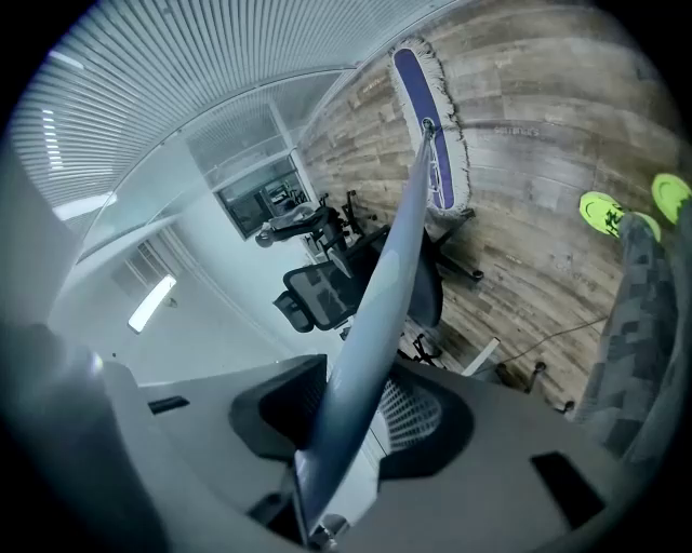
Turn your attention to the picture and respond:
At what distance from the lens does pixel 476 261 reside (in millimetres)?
852

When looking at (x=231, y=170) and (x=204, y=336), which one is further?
(x=204, y=336)

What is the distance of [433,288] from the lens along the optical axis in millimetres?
706

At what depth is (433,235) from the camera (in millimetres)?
1091

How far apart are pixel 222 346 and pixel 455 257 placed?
4.144 metres

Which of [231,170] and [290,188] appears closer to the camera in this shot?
[231,170]

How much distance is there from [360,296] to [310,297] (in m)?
0.339

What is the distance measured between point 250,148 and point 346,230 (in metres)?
1.562

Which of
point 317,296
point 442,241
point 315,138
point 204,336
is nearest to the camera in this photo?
point 442,241

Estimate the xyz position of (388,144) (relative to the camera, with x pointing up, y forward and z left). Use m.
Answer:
(0.938, 0.918, -0.273)

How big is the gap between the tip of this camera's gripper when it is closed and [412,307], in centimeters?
90.8

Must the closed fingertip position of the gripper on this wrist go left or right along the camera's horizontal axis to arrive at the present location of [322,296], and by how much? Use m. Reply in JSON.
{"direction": "left", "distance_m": 0.168}

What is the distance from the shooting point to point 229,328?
3.247 meters

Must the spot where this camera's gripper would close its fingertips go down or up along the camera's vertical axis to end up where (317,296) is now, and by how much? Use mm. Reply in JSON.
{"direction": "down", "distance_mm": 59}

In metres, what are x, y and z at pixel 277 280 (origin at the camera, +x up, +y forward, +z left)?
(-0.015, 3.646, 1.686)

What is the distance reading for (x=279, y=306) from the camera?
1.060m

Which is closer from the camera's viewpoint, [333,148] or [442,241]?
[442,241]

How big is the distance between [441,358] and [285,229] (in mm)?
2577

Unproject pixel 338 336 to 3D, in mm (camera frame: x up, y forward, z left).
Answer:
(-1875, 5199, 333)

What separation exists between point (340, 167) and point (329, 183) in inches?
23.78

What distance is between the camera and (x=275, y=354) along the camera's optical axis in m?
4.196

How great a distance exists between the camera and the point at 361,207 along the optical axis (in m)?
1.816

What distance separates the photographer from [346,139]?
1.258m

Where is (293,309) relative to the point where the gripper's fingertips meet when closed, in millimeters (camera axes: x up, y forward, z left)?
(-158, 1000, 385)

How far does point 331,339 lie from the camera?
5177mm

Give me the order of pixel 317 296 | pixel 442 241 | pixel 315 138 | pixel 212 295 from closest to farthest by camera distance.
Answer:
1. pixel 442 241
2. pixel 317 296
3. pixel 315 138
4. pixel 212 295

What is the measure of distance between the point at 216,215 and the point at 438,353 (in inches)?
177.27
